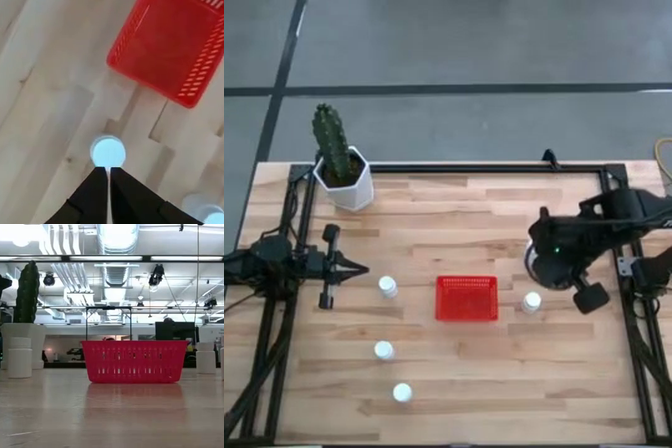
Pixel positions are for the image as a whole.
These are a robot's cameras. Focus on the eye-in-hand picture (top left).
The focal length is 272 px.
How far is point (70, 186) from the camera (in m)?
0.37
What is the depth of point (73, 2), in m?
0.36
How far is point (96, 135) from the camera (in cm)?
36.3
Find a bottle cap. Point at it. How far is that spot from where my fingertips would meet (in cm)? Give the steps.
Where the fingertips would meet: at (113, 183), depth ≈ 10.9 cm
Bottle cap: at (108, 150), depth ≈ 29.6 cm
Ahead = object depth - fingertip depth = 29.6 - 10.9 = 18.7 cm
Right of the fingertips ≈ 1.2 cm
Down from the fingertips ≈ -0.3 cm
Distance = √(ahead² + right² + down²) = √(18.7² + 1.2² + (-0.3)²) = 18.7 cm
